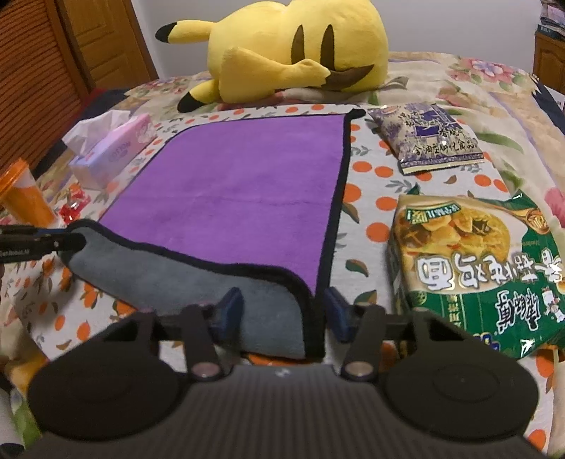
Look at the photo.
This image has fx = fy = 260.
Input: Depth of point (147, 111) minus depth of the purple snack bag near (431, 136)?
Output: ~40.0cm
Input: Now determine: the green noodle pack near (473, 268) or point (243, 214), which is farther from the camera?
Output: Point (243, 214)
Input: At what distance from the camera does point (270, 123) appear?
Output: ~36.8cm
